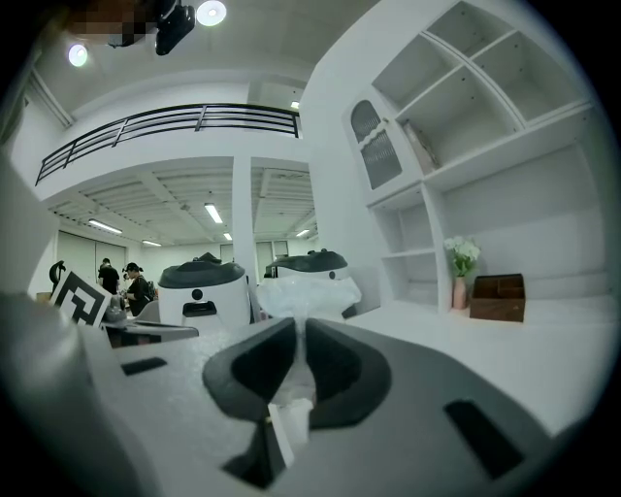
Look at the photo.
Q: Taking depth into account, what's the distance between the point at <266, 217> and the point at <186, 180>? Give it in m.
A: 2.51 m
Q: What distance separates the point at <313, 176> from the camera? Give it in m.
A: 1.73 m
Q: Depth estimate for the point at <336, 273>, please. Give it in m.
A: 0.95 m
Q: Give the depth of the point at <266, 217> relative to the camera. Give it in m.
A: 4.26 m
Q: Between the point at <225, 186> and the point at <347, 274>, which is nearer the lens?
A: the point at <347, 274>
